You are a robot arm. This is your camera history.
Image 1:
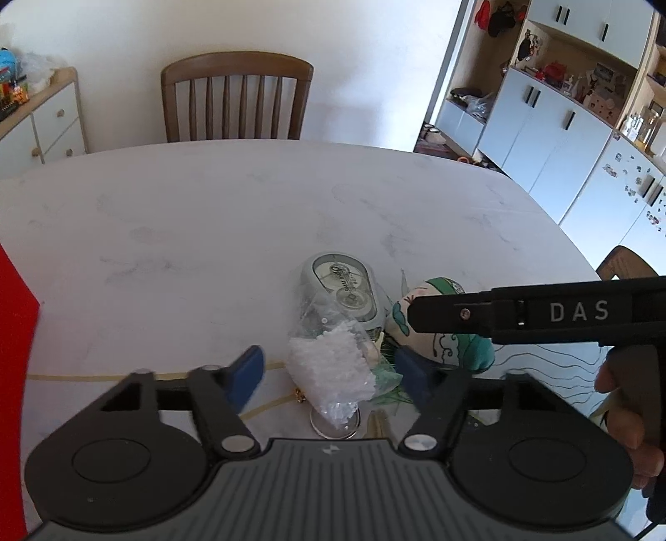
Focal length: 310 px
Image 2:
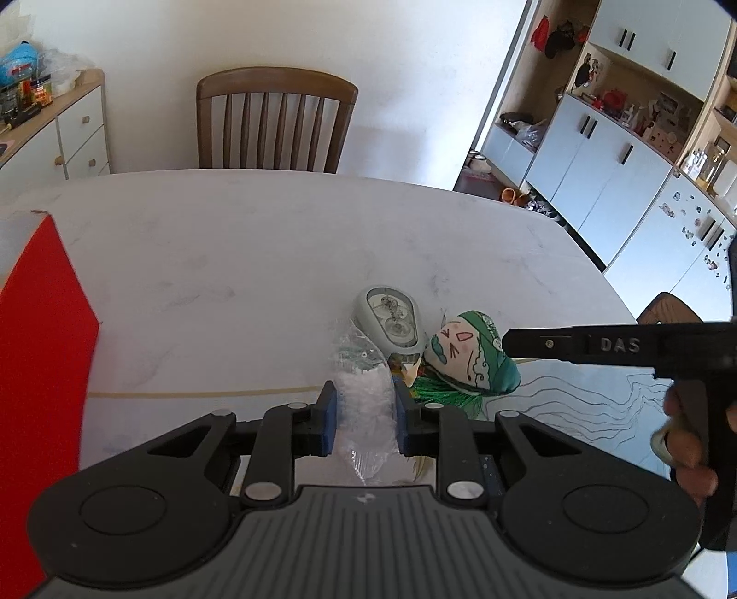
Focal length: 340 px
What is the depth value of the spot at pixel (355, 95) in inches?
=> ~33.3 inches
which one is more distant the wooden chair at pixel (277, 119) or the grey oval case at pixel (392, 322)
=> The wooden chair
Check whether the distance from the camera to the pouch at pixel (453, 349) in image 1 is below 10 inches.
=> Yes
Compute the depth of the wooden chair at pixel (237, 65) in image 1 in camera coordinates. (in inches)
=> ~28.5 inches
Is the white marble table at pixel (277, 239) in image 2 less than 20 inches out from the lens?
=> Yes
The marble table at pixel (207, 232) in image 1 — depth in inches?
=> ~9.6 inches
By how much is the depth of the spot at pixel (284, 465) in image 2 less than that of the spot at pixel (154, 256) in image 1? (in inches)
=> 5.8 inches
